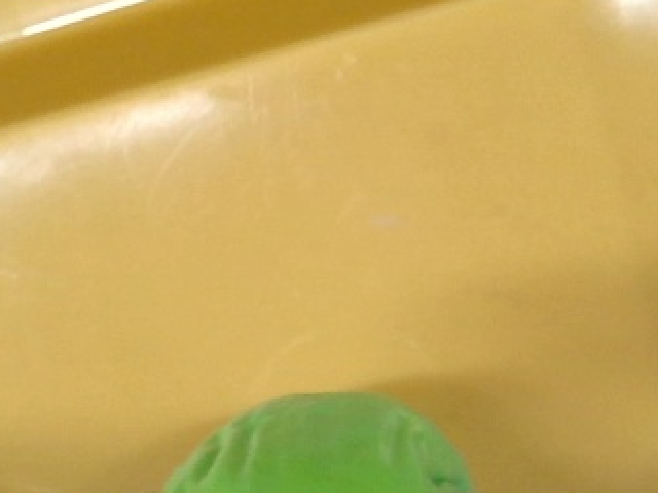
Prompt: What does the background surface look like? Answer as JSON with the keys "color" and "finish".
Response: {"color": "yellow", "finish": "smooth and shiny with faint scuffs"}

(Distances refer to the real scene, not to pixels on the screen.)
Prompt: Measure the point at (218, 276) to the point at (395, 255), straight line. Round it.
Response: From the point at (218, 276) to the point at (395, 255) it is 4 cm.

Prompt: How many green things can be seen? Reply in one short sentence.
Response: There is one green thing.

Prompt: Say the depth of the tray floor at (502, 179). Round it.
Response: Along the camera's viewing axis, the tray floor at (502, 179) is 20 cm out.

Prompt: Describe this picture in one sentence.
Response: A rounded green object pokes up from the bottom edge of the view, in front of a smooth, shiny yellow surface with a raised edge along the top left.

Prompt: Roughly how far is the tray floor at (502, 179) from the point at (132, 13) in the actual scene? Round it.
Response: The point at (132, 13) lies at a distance from the tray floor at (502, 179) of about 9 cm.

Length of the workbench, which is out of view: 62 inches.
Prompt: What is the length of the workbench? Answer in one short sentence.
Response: The workbench is 62 inches long.

